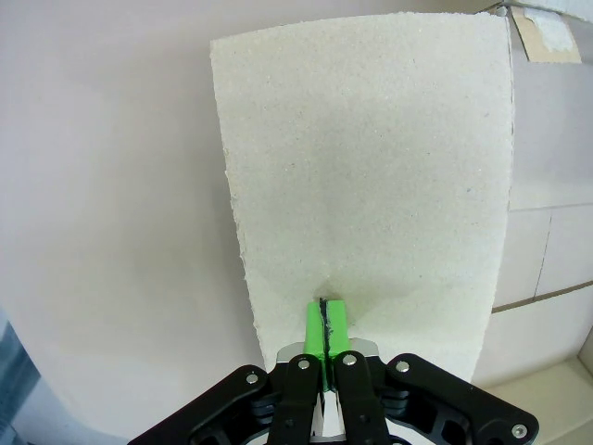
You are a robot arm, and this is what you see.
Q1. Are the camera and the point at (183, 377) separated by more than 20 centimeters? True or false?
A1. true

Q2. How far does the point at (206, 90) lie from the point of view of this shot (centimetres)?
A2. 20.6

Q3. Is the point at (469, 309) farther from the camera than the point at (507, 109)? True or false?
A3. true

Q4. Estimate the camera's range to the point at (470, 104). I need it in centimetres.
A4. 10.4

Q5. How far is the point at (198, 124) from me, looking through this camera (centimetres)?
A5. 21.5

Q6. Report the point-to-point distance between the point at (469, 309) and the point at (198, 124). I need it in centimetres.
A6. 19.7

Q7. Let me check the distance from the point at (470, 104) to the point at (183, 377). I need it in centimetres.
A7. 33.9

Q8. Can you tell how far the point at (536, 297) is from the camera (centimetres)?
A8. 26.1

